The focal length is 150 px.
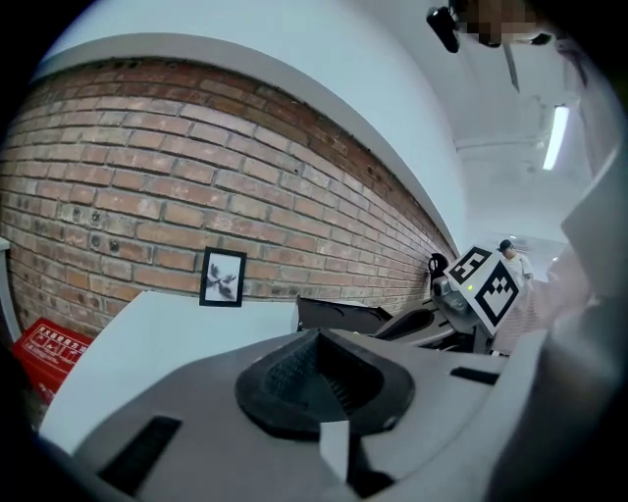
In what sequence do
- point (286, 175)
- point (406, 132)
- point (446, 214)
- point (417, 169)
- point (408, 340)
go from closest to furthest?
point (408, 340)
point (286, 175)
point (406, 132)
point (417, 169)
point (446, 214)

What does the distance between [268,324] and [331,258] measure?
0.333 m

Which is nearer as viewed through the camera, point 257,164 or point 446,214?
point 257,164

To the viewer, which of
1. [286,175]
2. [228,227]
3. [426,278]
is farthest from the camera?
[426,278]

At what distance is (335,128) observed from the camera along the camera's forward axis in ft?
1.629

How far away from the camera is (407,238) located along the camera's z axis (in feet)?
2.995

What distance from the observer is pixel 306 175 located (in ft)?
1.545

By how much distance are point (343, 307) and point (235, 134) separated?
57.7 cm

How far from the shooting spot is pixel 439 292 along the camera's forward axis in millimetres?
157

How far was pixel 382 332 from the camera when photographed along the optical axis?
0.188 m

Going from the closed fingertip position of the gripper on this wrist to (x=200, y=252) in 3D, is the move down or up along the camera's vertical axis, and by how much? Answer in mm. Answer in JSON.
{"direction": "up", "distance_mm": 53}

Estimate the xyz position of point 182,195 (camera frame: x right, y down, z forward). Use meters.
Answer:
(-0.346, -0.148, 0.292)

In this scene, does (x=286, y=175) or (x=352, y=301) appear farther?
(x=352, y=301)

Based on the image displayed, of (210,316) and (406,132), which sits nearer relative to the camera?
(210,316)

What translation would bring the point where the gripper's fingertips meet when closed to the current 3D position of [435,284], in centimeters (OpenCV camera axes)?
(15.3, -1.0, 5.6)

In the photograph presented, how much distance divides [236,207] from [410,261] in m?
1.124

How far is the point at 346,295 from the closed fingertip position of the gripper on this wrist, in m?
0.583

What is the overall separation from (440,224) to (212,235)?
1599 millimetres

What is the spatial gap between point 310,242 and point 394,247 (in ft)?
1.929

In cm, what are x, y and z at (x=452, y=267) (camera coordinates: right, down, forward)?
(18.9, 2.0, 16.1)

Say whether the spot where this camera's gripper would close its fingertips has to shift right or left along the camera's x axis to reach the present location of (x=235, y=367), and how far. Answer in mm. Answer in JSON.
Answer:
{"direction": "left", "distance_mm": 46}

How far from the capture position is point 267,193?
41.5cm

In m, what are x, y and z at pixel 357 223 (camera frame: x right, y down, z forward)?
(0.184, -0.130, 0.629)

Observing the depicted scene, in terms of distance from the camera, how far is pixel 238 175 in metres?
0.362

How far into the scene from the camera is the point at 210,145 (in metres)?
0.303

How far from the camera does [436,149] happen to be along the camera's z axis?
0.822m

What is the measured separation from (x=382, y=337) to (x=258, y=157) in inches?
20.60
